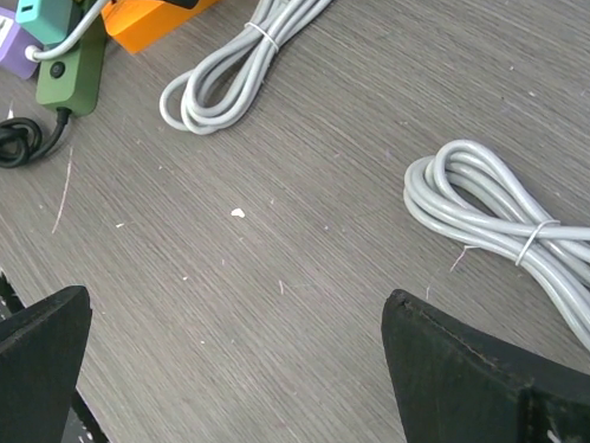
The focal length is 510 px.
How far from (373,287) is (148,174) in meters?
0.20

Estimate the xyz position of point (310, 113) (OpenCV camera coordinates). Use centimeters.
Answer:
(1.0, -7.8, 37.4)

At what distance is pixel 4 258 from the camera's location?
17.32 inches

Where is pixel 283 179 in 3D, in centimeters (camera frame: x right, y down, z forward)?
(-0.9, -3.0, 36.9)

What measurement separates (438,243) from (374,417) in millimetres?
113

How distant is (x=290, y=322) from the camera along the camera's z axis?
0.34 metres

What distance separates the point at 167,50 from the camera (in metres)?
0.43

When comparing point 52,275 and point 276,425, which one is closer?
point 276,425

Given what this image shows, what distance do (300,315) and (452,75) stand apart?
0.19 m

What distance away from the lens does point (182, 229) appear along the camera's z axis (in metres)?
0.39

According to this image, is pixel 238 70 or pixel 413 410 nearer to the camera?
pixel 413 410

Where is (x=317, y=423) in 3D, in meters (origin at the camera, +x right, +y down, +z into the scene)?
(0.014, 0.127, 0.322)

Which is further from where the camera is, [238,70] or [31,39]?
[31,39]

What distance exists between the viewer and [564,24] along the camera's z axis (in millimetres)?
333

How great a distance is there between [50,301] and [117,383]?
28.0cm

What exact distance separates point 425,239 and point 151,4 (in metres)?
0.28

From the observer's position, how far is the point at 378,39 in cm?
37.0

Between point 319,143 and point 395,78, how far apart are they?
0.07 meters

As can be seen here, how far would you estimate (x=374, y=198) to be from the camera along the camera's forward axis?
34.5 centimetres

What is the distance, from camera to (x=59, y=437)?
0.12 m

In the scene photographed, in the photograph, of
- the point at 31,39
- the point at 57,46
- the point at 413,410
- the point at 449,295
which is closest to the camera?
the point at 413,410

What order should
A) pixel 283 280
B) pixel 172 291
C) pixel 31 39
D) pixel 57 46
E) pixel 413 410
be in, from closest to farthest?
1. pixel 413 410
2. pixel 283 280
3. pixel 172 291
4. pixel 57 46
5. pixel 31 39

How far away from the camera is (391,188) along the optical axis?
13.48 inches
